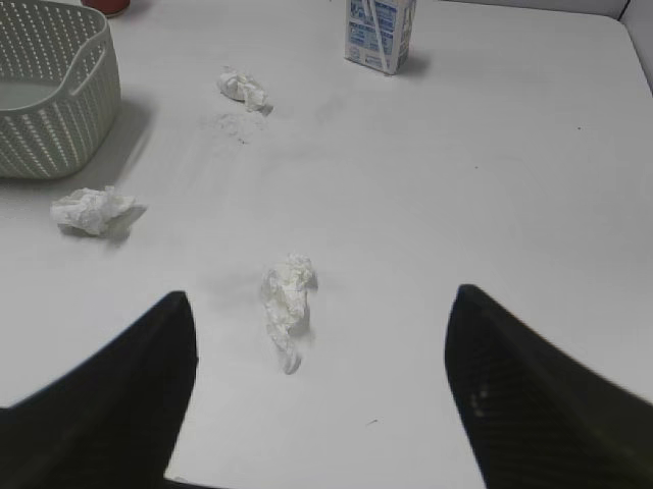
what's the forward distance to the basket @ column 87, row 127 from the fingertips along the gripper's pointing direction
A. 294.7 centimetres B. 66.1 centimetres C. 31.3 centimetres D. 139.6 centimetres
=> C
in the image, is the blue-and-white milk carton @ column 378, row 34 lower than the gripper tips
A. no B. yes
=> A
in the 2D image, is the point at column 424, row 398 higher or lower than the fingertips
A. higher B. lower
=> B
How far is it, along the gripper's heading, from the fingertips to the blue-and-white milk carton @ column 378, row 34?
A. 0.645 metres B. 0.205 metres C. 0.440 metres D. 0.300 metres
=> C
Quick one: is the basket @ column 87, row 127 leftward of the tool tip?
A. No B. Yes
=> B
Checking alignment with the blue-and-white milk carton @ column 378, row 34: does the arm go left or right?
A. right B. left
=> A
